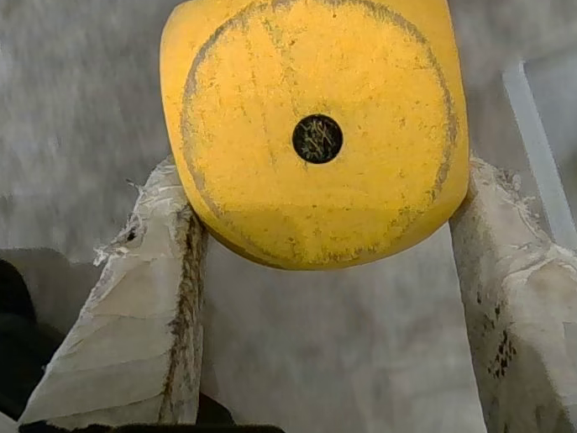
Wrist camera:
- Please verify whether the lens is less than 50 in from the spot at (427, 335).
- Yes
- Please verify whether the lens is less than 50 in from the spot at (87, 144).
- Yes
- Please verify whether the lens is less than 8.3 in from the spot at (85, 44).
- No
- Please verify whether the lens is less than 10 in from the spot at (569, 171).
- No
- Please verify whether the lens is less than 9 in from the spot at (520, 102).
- No
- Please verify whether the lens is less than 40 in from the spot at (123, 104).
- Yes
